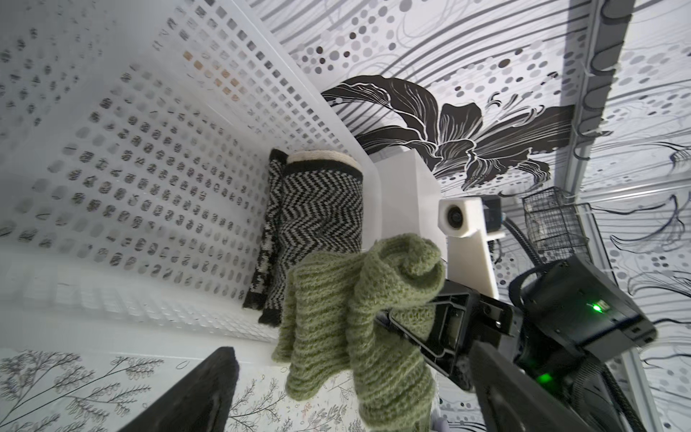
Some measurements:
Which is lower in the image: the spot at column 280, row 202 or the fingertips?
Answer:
the fingertips
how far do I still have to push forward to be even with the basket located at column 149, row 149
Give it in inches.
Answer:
around 6.9 in
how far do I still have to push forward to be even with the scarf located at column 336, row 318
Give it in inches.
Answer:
around 2.2 in
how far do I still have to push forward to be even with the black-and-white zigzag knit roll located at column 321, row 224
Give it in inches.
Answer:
around 8.1 in
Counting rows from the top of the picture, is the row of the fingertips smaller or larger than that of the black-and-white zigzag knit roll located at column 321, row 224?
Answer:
larger
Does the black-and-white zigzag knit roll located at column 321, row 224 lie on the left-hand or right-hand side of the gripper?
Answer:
left
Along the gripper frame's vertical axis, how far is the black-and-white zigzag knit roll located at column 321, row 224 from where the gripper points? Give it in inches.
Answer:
down: 2.2 in
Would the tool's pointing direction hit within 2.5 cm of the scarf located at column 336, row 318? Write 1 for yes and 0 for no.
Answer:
0
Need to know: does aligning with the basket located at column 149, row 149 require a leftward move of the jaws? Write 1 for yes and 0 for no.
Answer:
1
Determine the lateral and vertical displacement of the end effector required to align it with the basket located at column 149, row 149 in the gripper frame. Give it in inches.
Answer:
left: 7.6 in, up: 1.4 in
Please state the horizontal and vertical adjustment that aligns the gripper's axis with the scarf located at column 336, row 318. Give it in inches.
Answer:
left: 0.3 in, down: 1.7 in
